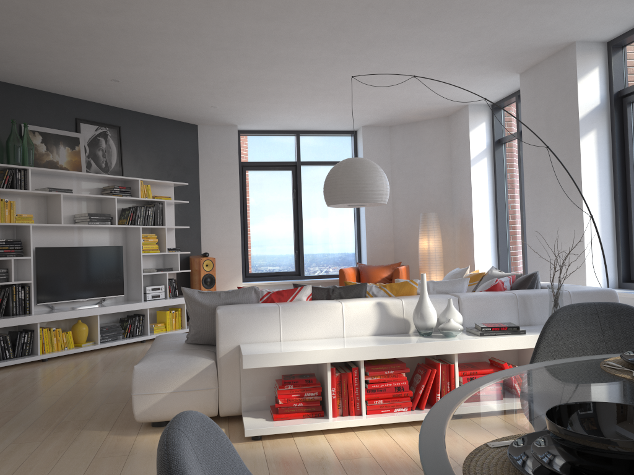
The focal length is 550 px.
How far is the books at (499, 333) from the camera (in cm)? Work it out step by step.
Endpoints: (466, 331), (525, 333)
Physical span ≈ 38.2 cm
Span in pixels = sqrt((525 - 466)^2 + (333 - 331)^2) = 59 px
Depth = focal length * physical span / span in pixels = 550 * 38.2 / 59 = 356.1 cm
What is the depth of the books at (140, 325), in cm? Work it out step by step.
Endpoints: (139, 314), (140, 335)
Physical span ≈ 27.2 cm
Span in pixels = sqrt((140 - 139)^2 + (335 - 314)^2) = 21 px
Depth = focal length * physical span / span in pixels = 550 * 27.2 / 21 = 712.4 cm
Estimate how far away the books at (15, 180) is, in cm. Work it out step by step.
Endpoints: (14, 168), (14, 189)
Physical span ≈ 21.6 cm
Span in pixels = 189 - 168 = 21 px
Depth = focal length * physical span / span in pixels = 550 * 21.6 / 21 = 565.7 cm
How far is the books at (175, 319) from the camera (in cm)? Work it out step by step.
Endpoints: (175, 308), (176, 329)
Physical span ≈ 28.7 cm
Span in pixels = sqrt((176 - 175)^2 + (329 - 308)^2) = 21 px
Depth = focal length * physical span / span in pixels = 550 * 28.7 / 21 = 751.7 cm
